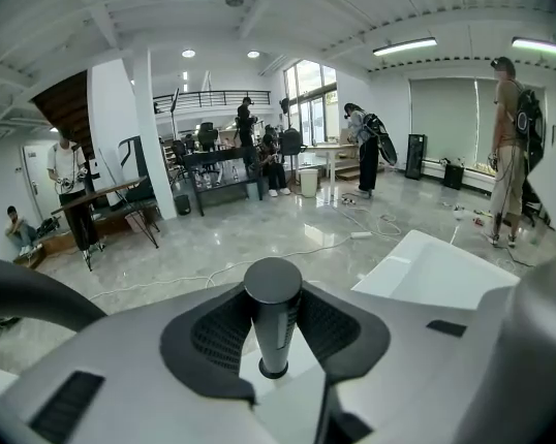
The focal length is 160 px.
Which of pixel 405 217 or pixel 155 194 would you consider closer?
pixel 405 217

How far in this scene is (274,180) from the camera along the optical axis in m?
2.591

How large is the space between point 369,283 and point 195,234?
1.781m

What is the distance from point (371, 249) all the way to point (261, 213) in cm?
136.4

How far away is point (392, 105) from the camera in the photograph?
9.787ft

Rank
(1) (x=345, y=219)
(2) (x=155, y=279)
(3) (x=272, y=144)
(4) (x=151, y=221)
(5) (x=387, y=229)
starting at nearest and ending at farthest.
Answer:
(2) (x=155, y=279) < (5) (x=387, y=229) < (1) (x=345, y=219) < (4) (x=151, y=221) < (3) (x=272, y=144)

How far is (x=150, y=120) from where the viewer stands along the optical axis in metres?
1.462

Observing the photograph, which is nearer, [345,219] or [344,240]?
[344,240]

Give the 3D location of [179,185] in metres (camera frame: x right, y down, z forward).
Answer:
(-1.653, -0.591, 2.292)

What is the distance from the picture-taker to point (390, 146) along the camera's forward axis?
6.037 ft

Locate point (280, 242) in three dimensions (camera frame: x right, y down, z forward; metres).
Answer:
(0.025, 0.191, 1.475)

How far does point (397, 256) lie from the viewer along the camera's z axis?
37.0 cm

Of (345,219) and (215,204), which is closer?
(345,219)

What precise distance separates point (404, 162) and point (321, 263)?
4270 mm

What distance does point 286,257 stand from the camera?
1274 mm

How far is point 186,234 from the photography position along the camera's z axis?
5.520 feet

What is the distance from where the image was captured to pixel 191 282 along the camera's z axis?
1073 millimetres

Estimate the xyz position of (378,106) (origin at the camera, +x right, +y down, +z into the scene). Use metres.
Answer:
(2.870, -3.138, 3.260)

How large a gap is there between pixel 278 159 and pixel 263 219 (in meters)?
1.341

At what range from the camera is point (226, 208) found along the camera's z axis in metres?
2.337

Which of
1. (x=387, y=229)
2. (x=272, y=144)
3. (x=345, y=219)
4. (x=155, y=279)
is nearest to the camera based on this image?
(x=155, y=279)

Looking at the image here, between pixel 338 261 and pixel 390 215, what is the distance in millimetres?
1140

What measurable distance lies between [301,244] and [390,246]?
0.813 meters
